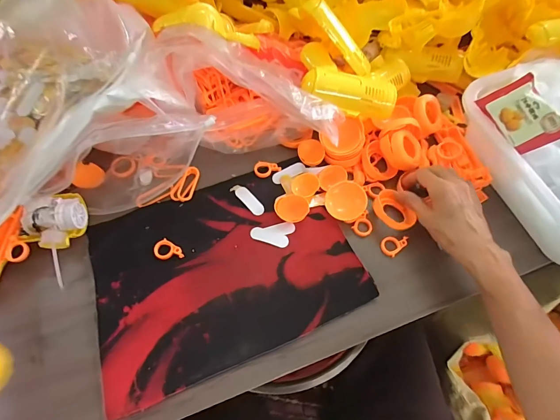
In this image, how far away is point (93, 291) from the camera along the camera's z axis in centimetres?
38.4

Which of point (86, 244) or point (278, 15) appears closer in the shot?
point (86, 244)

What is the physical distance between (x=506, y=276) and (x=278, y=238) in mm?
252

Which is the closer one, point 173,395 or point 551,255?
point 173,395

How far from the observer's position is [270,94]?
0.40 m

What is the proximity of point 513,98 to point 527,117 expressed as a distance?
0.03 metres

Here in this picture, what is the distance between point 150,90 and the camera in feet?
1.29

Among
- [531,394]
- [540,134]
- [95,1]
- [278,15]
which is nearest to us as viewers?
[531,394]

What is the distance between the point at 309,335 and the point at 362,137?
0.891 feet

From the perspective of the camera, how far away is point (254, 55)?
469 millimetres

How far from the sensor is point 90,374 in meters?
0.35

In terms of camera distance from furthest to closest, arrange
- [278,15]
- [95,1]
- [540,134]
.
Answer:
1. [278,15]
2. [95,1]
3. [540,134]

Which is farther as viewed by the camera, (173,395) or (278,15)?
(278,15)

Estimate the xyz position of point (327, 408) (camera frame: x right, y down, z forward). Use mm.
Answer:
(77, 318, 511)

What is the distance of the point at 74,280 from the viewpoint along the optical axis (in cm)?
38.8

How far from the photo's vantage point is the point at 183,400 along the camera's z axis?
331 millimetres

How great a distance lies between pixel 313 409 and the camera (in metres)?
0.51

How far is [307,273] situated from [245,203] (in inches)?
4.97

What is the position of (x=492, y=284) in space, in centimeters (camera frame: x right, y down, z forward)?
(21.7, 7.6, 32.5)

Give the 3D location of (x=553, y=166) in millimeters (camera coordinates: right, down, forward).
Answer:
(341, -54, 398)

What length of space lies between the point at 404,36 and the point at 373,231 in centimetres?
30.9

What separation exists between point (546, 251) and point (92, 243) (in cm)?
58.3

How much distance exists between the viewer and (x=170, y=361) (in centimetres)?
34.9
